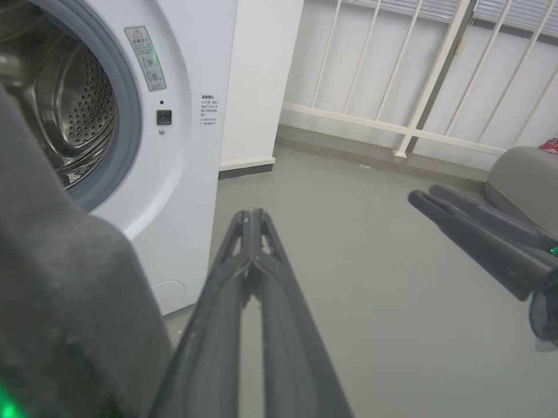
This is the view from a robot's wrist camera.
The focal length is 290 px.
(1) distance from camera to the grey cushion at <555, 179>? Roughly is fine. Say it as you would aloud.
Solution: forty-four inches
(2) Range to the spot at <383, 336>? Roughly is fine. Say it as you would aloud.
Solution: thirty inches
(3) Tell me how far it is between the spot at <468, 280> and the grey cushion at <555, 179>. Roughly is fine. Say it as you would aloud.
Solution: twenty-one inches
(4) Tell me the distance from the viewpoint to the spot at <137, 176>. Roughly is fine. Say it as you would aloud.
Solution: seventeen inches
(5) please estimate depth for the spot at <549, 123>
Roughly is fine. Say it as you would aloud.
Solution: fifty-five inches
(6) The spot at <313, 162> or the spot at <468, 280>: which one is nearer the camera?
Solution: the spot at <468, 280>
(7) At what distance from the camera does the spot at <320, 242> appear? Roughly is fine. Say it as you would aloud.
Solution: forty-one inches
